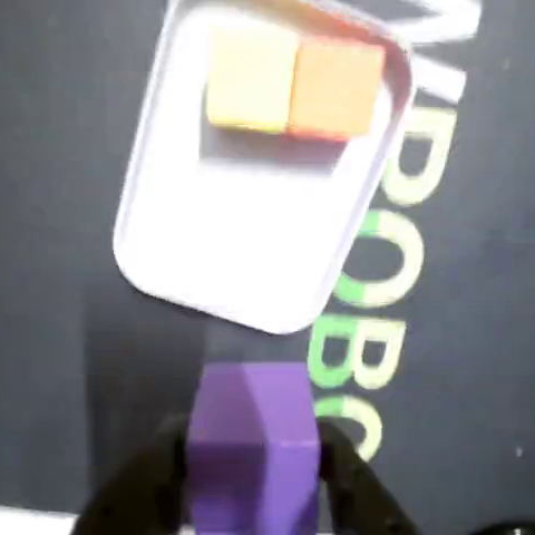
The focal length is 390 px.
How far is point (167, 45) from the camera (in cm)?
13.1
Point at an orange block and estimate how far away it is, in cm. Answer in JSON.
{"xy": [337, 73], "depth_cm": 11.5}
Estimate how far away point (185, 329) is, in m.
0.162
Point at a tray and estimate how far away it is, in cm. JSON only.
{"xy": [237, 223], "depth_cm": 14.9}
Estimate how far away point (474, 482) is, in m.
0.189
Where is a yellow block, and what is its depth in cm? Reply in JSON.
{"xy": [251, 77], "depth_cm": 11.6}
